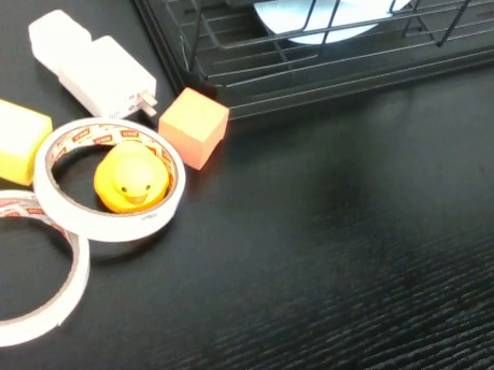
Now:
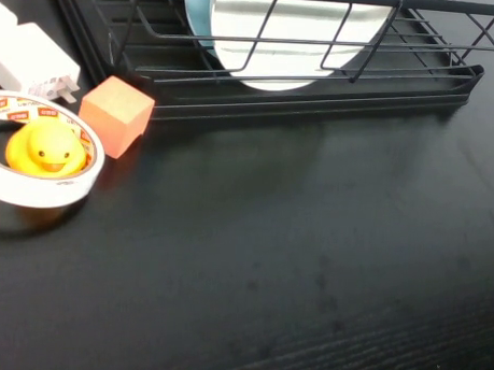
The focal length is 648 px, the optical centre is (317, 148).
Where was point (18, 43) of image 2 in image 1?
[95, 64]
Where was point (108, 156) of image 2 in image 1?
[190, 170]
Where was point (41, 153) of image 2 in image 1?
[124, 189]
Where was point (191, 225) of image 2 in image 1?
[274, 236]
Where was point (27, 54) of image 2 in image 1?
[104, 73]
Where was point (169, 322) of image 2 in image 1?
[258, 345]
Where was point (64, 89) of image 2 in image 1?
[143, 102]
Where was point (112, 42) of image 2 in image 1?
[184, 45]
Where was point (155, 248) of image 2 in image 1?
[241, 266]
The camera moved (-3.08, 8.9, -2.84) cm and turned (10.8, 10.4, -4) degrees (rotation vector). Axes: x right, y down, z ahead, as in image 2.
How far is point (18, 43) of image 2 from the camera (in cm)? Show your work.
Same point in image 1: (95, 64)
Lens distortion: small
Corrected for the turn = (95, 64) rotated by (-10.8, -10.4, 4) degrees = (-41, 164)
Parallax in y = 164 - 43 = 121 px
Pixels from centre = 164 - 148 = 16 px
Depth = (focal length * move down - pixels from centre * move ahead) / parallax = (648 * 8.9 - 16 * (-2.84)) / 121 = (5767.2 - (-45.44)) / 121 = 5812.64 / 121 = 48.0 cm
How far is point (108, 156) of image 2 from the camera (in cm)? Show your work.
Same point in image 1: (190, 170)
Lens distortion: small
Corrected for the turn = (190, 170) rotated by (-10.8, -10.4, 4) degrees = (51, 285)
Parallax in y = 285 - 156 = 129 px
Pixels from centre = 285 - 148 = 137 px
Depth = (focal length * move down - pixels from centre * move ahead) / parallax = (648 * 8.9 - 137 * (-2.84)) / 129 = (5767.2 - (-389.08)) / 129 = 6156.28 / 129 = 47.7 cm
